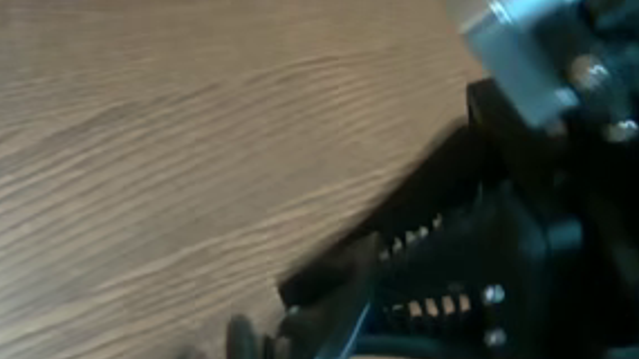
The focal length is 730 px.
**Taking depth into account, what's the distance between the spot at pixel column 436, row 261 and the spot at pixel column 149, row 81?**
Around 0.421 m

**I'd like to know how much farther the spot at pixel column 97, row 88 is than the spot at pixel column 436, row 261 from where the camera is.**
Around 0.339 m

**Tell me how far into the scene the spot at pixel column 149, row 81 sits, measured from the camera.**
Around 0.577 m

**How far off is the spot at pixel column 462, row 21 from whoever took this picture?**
Around 0.163 m

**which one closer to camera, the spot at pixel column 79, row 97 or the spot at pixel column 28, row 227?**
The spot at pixel column 28, row 227

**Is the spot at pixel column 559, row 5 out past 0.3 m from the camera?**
No

